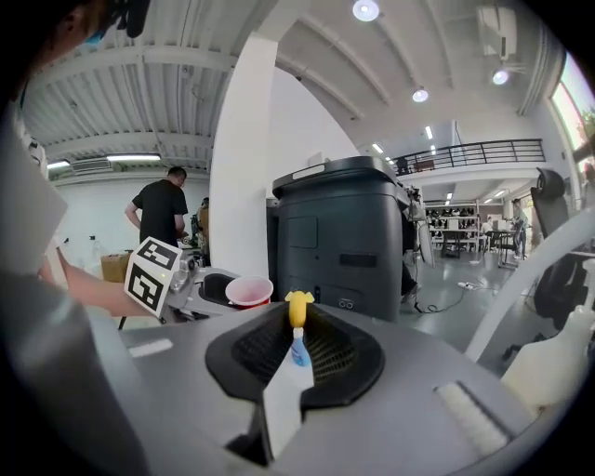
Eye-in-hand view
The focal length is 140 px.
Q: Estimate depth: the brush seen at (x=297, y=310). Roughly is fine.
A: 88 millimetres.
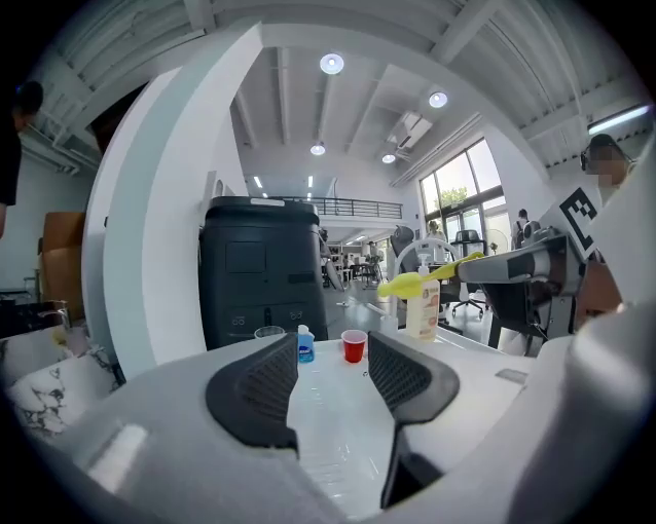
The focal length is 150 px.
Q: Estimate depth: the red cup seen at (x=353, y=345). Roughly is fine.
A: 397 millimetres.
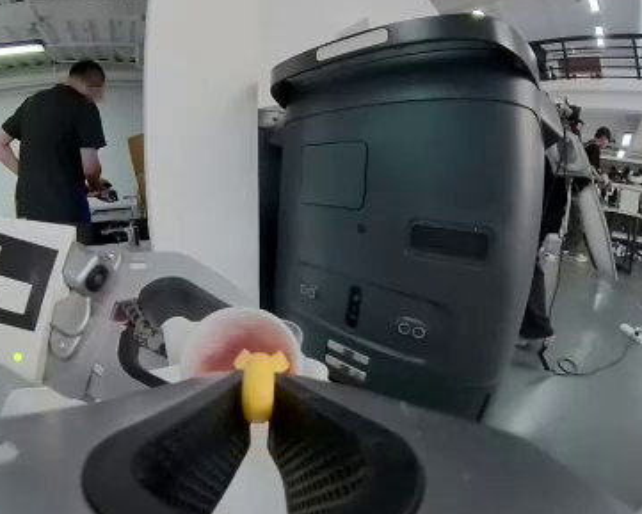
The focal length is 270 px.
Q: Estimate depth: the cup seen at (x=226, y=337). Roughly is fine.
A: 172 millimetres.
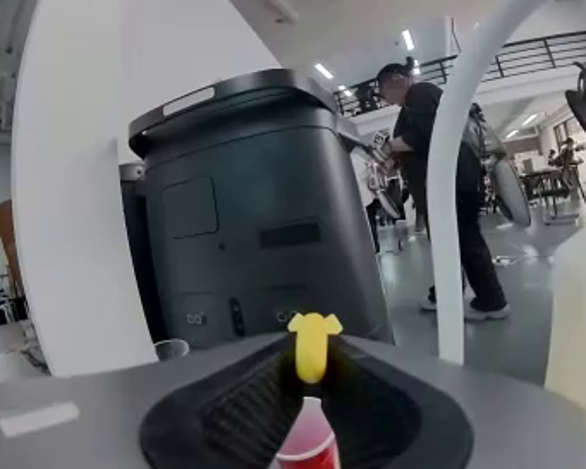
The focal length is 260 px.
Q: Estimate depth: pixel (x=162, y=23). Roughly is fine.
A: 1501 millimetres.
